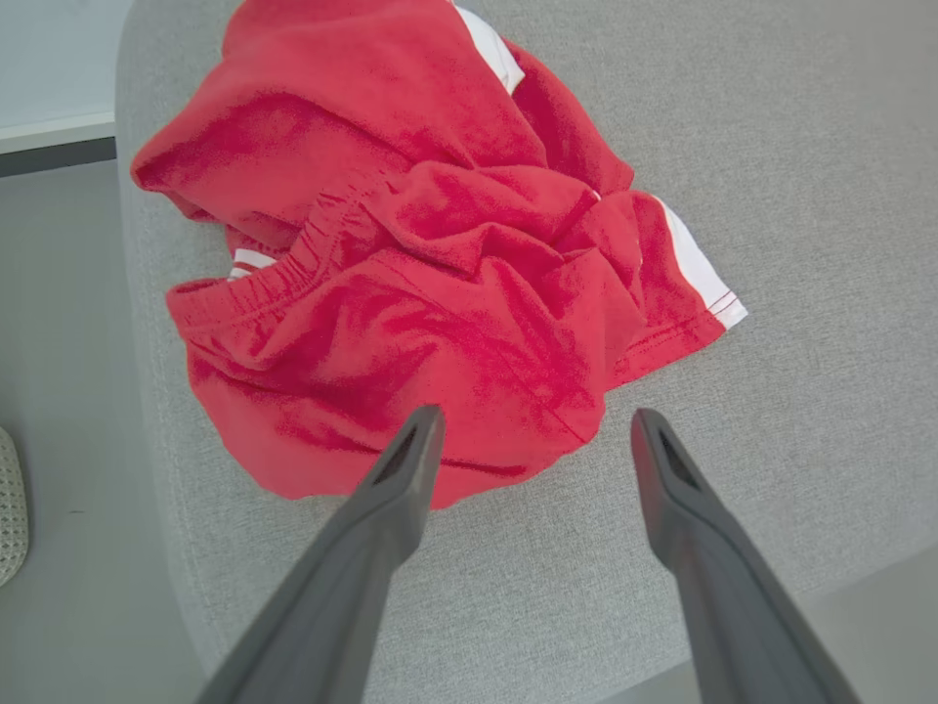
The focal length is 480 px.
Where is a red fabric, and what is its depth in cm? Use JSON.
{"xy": [476, 291], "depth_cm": 14.6}
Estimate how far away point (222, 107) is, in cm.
15.9
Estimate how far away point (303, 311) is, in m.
0.150
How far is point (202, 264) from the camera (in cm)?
22.8
